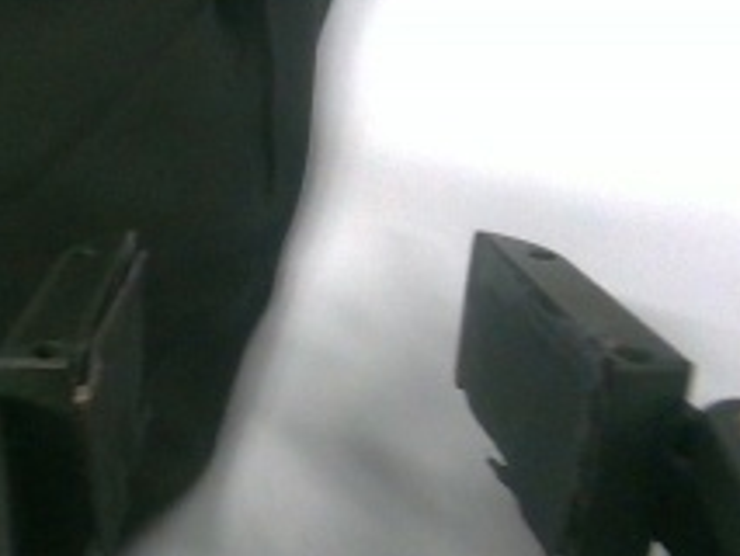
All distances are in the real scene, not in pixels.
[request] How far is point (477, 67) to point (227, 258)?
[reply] Close to 7.4 cm.
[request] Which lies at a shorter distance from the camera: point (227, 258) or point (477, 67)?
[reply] Point (227, 258) is closer to the camera.
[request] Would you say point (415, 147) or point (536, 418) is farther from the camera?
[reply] Point (415, 147) is farther.
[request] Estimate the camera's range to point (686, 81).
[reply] Its depth is about 17.6 cm.
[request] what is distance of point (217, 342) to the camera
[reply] 15.0 cm from the camera.
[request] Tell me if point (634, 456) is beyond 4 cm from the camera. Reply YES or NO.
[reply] YES
